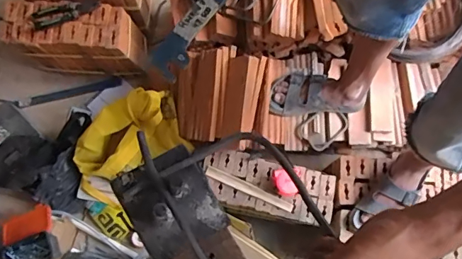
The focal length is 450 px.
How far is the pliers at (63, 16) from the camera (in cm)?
124.4
